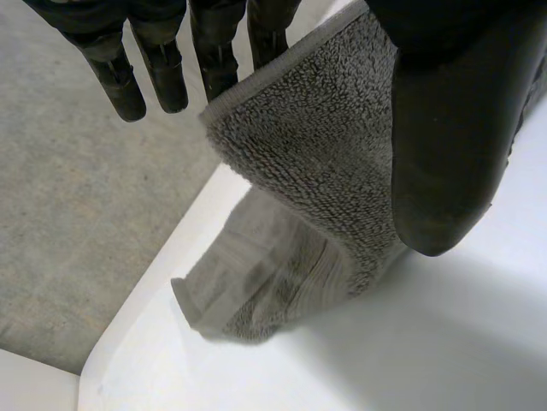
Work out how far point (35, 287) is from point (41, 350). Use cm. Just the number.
11.3
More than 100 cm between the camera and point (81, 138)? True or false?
false
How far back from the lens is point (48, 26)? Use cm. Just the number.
53.6
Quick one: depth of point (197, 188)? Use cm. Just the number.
67.3
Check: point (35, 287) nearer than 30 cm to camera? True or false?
false
